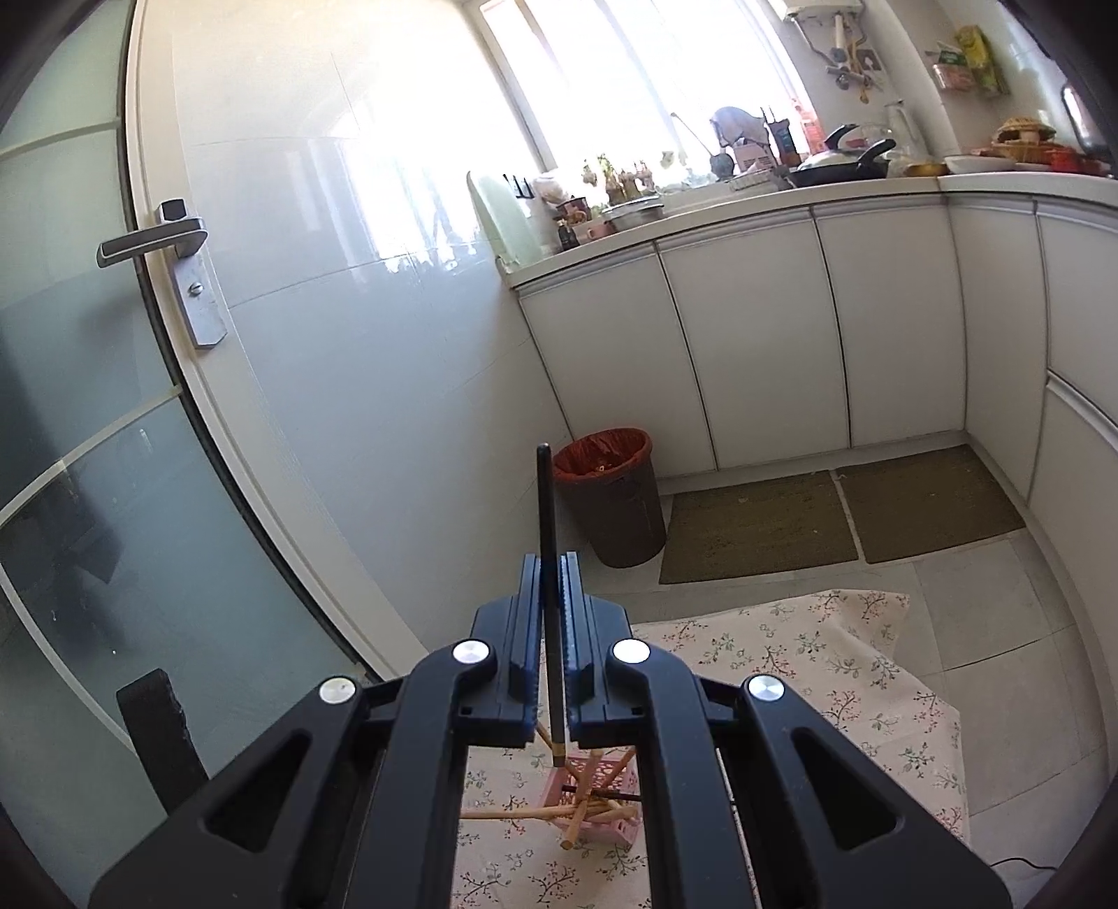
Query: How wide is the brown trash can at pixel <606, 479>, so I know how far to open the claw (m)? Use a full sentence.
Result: Edge to edge, the brown trash can at pixel <606, 479> spans 0.224 m.
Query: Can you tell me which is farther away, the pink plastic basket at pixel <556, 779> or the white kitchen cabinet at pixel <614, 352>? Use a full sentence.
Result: From the camera's viewpoint, the farther of the pink plastic basket at pixel <556, 779> and the white kitchen cabinet at pixel <614, 352> is the white kitchen cabinet.
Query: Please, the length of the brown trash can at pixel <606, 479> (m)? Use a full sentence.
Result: A ruler laid along the brown trash can at pixel <606, 479> would read about 0.370 m.
